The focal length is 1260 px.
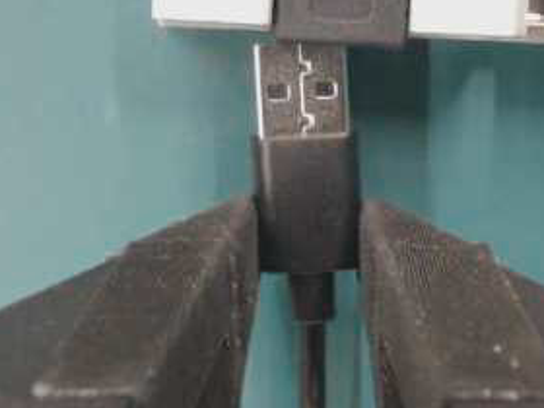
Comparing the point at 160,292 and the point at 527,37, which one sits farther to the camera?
the point at 527,37

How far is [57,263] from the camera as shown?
17.3 cm

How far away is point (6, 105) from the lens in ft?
0.558

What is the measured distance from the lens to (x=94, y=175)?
6.76 inches

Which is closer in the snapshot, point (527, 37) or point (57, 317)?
point (57, 317)

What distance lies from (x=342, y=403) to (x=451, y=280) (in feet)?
0.204

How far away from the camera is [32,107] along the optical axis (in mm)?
170

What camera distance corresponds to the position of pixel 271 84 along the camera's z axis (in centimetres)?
16.7

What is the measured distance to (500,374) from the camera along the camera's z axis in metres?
0.091

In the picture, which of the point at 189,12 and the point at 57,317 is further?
the point at 189,12

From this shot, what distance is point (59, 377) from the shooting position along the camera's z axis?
0.294 ft

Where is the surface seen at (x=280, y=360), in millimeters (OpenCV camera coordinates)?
(1, 22, 179)

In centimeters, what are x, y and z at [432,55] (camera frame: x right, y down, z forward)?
(2.2, -2.0, 17.1)

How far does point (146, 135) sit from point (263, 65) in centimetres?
1.9

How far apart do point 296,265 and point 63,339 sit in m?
0.072

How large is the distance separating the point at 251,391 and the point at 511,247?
42mm

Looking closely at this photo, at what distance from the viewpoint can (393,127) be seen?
0.172 metres

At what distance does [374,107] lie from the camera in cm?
17.2

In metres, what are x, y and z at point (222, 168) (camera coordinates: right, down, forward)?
(-0.007, -0.005, 0.172)
